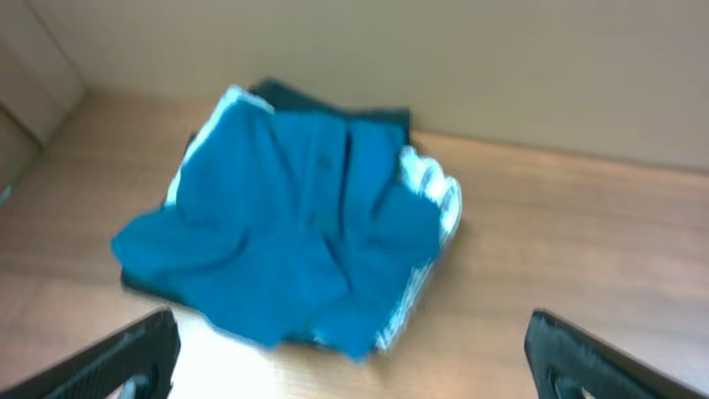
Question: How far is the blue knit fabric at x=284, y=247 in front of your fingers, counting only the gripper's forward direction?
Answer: 16.9 cm ahead.

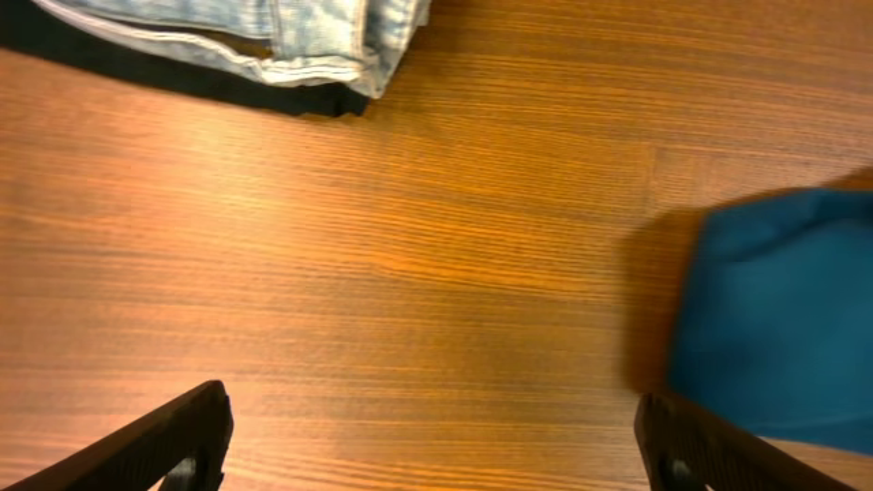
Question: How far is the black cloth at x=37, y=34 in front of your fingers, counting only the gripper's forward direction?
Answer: 18.2 cm ahead.

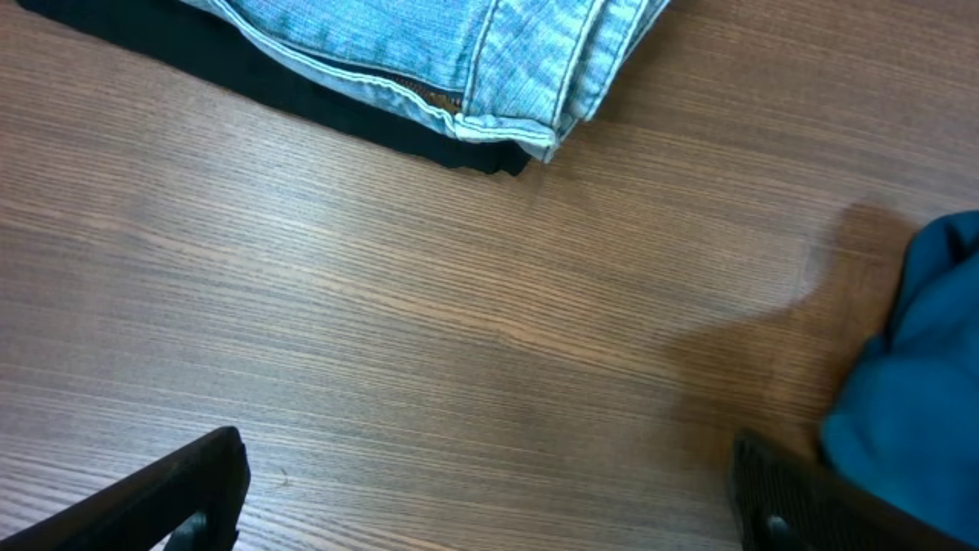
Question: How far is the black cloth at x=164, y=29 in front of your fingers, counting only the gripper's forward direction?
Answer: 20.1 cm ahead.

